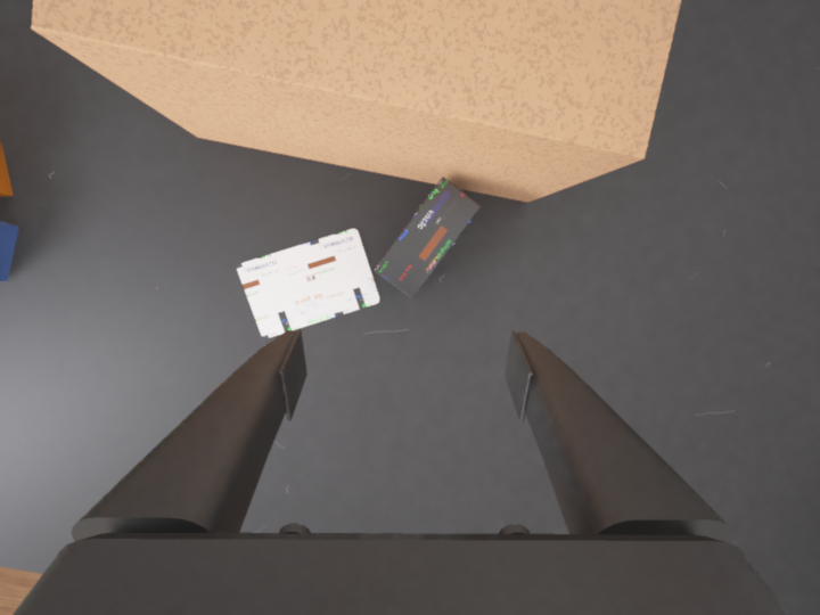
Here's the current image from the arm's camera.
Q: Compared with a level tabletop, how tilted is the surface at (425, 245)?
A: 0 deg.
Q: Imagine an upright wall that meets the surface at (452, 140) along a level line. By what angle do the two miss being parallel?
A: 0 deg.
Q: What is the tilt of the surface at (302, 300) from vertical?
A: 90 deg.
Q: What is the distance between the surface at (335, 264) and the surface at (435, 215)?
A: 8.4 cm.
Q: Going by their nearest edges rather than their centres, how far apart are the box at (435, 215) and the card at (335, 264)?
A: 0.3 cm.
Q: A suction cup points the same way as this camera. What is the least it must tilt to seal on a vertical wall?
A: 82 deg.
